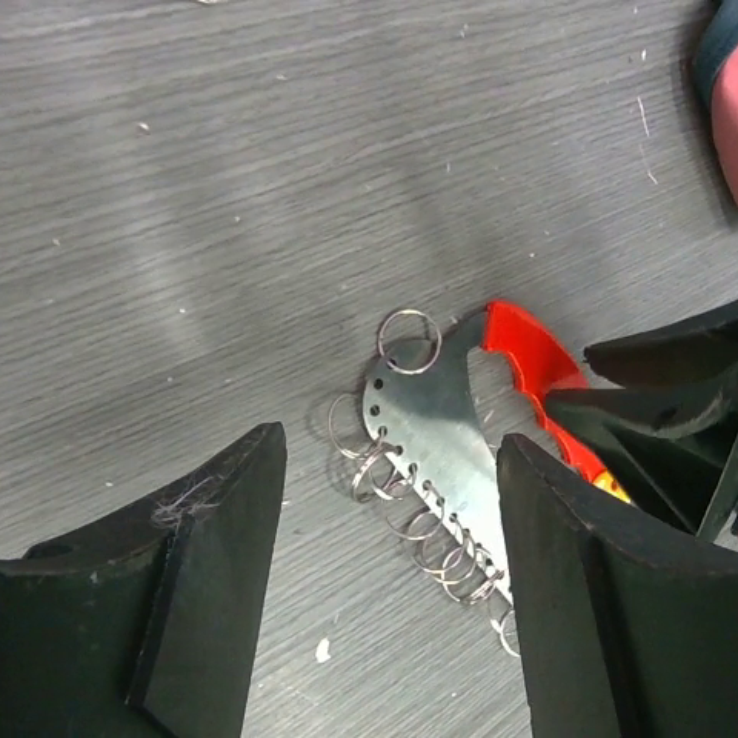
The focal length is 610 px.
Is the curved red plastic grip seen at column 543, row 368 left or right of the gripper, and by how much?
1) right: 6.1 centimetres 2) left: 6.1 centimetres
1
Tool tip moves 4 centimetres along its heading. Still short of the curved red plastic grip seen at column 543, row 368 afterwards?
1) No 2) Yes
2
